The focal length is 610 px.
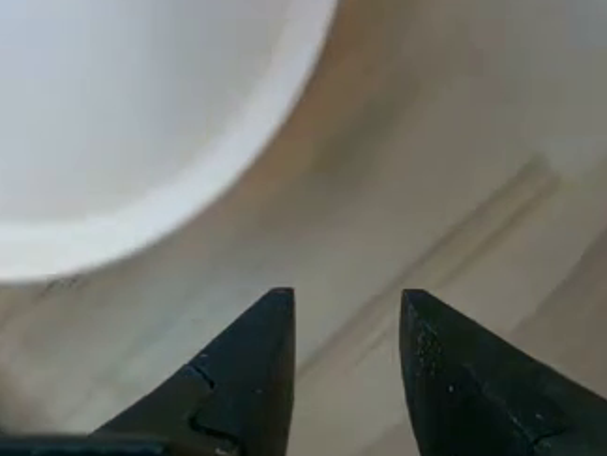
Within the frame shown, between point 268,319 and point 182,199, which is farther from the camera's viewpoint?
point 182,199

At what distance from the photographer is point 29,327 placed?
181mm

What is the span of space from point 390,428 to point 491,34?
113 mm

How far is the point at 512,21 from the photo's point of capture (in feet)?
0.507

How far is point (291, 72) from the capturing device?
0.520 feet

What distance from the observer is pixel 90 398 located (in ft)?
0.604

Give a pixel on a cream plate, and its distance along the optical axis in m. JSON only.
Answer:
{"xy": [17, 57], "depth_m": 0.165}

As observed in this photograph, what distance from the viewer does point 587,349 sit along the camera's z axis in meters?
0.169

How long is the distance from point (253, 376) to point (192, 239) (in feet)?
0.346

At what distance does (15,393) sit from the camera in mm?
186

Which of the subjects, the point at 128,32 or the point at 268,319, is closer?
the point at 268,319

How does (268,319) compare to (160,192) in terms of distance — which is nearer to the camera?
(268,319)

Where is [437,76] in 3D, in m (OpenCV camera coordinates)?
(0.035, -0.040, 0.159)

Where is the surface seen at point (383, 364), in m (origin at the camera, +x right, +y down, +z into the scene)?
(0.023, 0.039, 0.174)

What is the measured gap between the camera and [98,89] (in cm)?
16.6

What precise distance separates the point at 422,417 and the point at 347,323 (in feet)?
0.268

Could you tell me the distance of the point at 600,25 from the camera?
0.502 feet

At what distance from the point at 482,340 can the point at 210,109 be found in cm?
10.7
